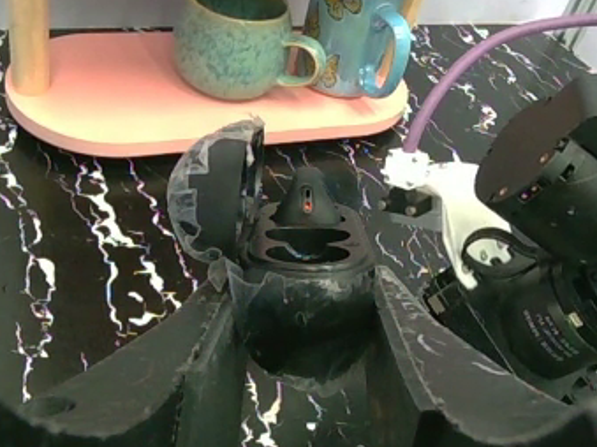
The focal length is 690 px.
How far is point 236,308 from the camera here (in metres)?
0.12

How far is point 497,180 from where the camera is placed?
29.0 cm

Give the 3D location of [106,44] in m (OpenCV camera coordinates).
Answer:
(-0.185, -0.173, 0.656)

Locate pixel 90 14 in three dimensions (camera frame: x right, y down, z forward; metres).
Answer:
(-0.219, -0.220, 0.715)

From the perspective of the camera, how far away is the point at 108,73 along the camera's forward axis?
622mm

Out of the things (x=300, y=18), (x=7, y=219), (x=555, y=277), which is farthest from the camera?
(x=300, y=18)

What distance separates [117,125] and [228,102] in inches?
4.21

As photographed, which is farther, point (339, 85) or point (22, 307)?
point (339, 85)

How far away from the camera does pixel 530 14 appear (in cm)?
100.8

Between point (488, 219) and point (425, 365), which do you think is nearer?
point (425, 365)

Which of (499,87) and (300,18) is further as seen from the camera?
(499,87)

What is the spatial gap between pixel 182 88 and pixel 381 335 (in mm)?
557

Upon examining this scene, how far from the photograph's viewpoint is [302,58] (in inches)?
24.41

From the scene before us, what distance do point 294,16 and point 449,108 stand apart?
205mm

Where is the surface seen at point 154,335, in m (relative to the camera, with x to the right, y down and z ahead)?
(-0.021, 0.016, 0.101)

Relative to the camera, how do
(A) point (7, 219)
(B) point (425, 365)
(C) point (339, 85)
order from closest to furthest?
(B) point (425, 365)
(A) point (7, 219)
(C) point (339, 85)

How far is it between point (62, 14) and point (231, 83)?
0.750ft

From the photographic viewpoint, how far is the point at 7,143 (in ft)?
1.87

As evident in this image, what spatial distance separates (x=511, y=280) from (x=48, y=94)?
41.6cm

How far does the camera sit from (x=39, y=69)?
56.4cm

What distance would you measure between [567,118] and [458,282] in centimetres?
11.8

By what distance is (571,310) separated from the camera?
12.51 inches

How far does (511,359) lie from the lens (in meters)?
0.34
